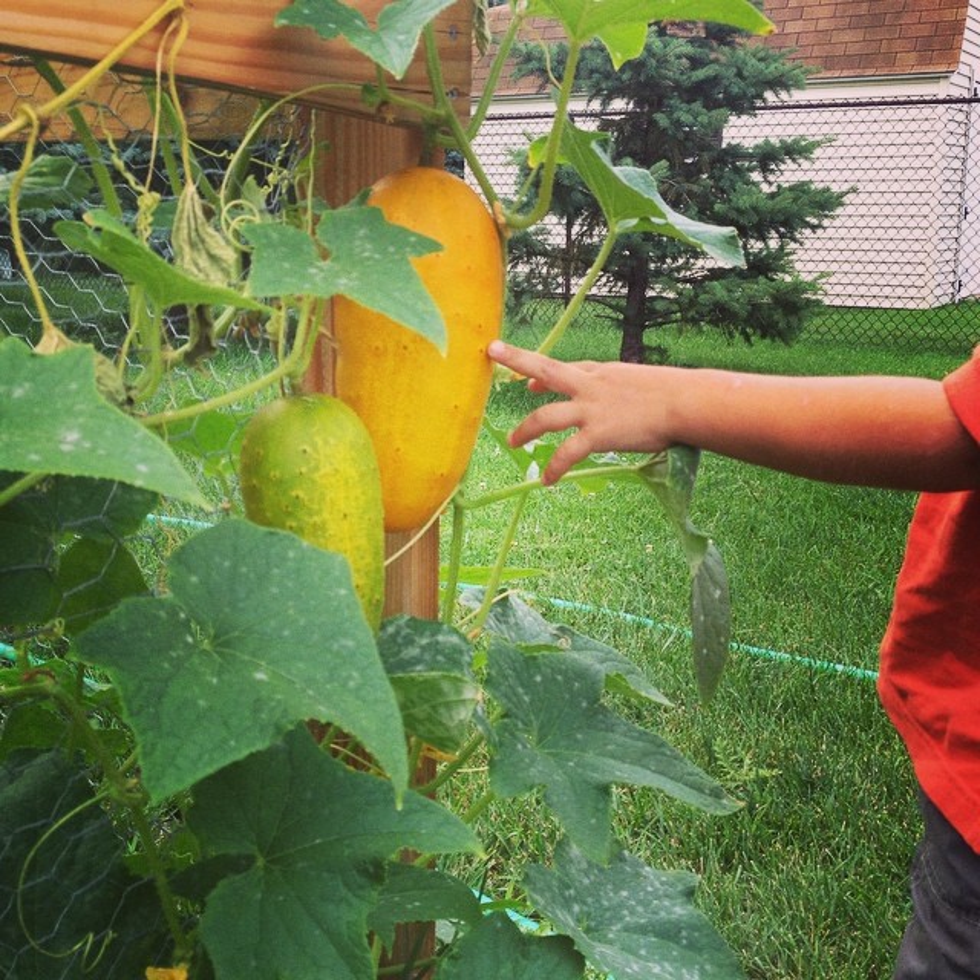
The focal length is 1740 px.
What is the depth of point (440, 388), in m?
1.096
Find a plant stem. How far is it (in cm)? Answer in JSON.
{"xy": [137, 816], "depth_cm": 105.4}
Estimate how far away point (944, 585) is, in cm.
151.8
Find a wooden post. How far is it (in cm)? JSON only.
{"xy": [415, 553], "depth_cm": 131.9}
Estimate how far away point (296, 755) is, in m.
0.991
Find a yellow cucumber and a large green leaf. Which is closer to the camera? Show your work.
Yellow cucumber: at (408, 363), depth ~ 108.3 cm
Large green leaf: at (244, 657), depth ~ 88.6 cm
Comparison: 88.6 < 108.3
Answer: large green leaf
